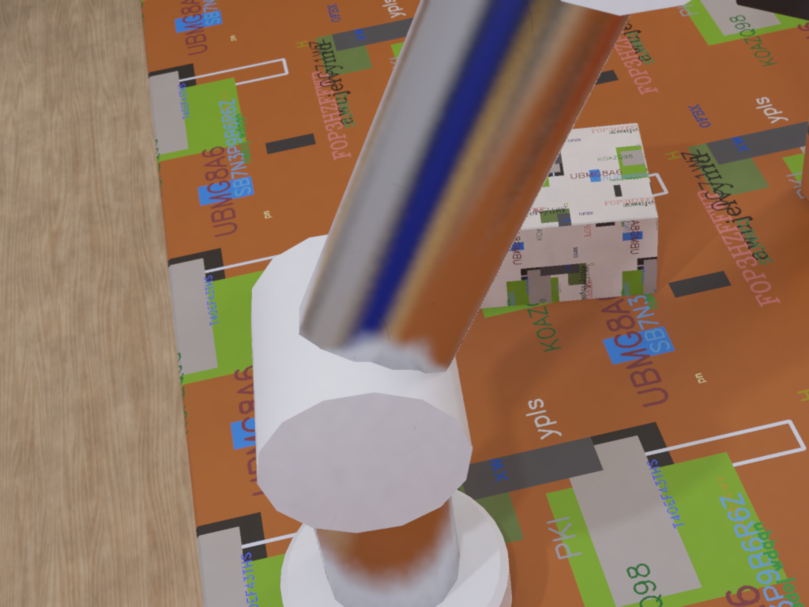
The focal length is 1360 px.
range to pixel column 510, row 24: 43 centimetres
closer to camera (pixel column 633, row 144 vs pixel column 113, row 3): pixel column 633, row 144
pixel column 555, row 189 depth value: 83 centimetres
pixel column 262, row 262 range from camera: 91 centimetres
